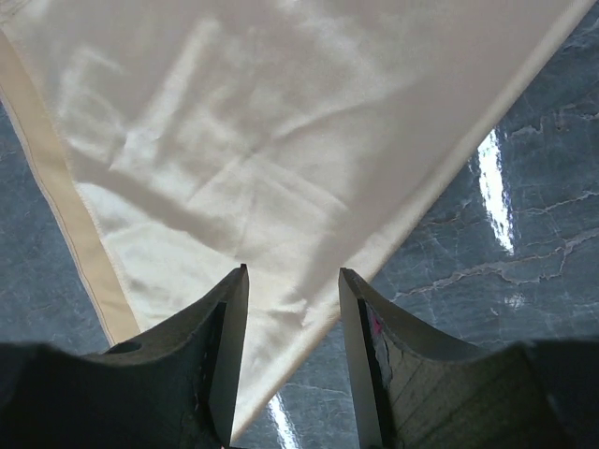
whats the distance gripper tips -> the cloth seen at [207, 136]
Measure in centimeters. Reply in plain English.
The distance separating the cloth from the fingertips is 12.5 centimeters.
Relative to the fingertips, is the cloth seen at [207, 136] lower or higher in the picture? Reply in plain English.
In the picture, the cloth seen at [207, 136] appears higher than the fingertips.
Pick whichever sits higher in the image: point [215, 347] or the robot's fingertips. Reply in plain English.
In the image, the robot's fingertips appear higher than point [215, 347].
